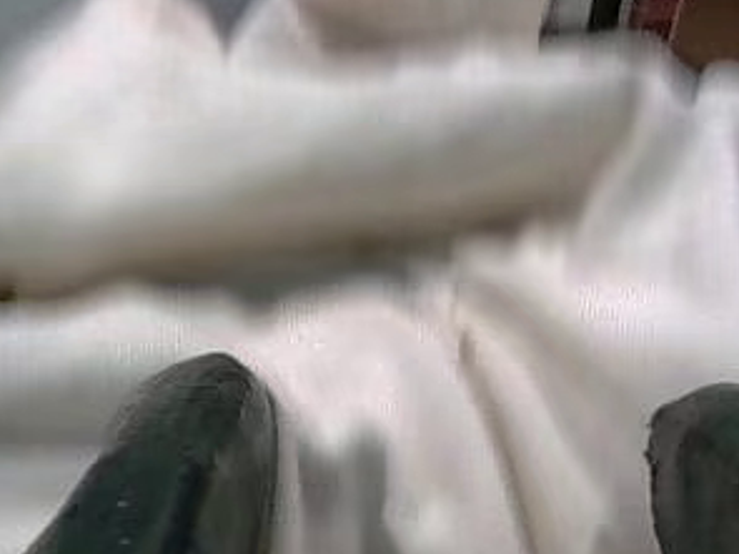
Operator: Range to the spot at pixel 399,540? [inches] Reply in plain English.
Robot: Relative to the camera, the spot at pixel 399,540 sits at a depth of 4.0 inches.
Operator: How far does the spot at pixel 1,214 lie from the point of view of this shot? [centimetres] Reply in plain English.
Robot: The depth of the spot at pixel 1,214 is 12.7 centimetres.
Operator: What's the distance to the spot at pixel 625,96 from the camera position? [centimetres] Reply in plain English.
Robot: The depth of the spot at pixel 625,96 is 14.8 centimetres.
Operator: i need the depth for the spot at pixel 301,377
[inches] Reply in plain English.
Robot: In camera coordinates, the spot at pixel 301,377 has a depth of 4.6 inches.
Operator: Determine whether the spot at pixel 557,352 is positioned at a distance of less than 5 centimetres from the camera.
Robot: nope
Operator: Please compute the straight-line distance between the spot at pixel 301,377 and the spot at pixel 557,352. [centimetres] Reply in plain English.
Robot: The Euclidean distance from the spot at pixel 301,377 to the spot at pixel 557,352 measures 3.3 centimetres.
